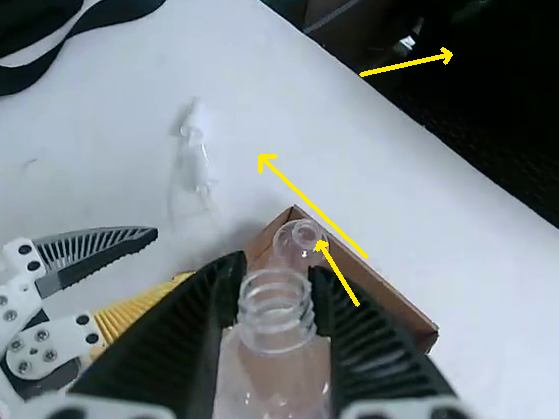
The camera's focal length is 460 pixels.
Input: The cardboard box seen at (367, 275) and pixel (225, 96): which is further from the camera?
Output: Pixel (225, 96).
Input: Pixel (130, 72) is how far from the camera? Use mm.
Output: 550 mm.
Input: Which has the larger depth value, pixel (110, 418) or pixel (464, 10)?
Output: Pixel (464, 10).
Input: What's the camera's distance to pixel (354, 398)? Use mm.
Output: 85 mm.
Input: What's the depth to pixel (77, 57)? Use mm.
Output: 548 mm.
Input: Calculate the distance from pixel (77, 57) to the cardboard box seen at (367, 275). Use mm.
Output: 418 mm.
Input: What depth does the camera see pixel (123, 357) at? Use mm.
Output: 95 mm.
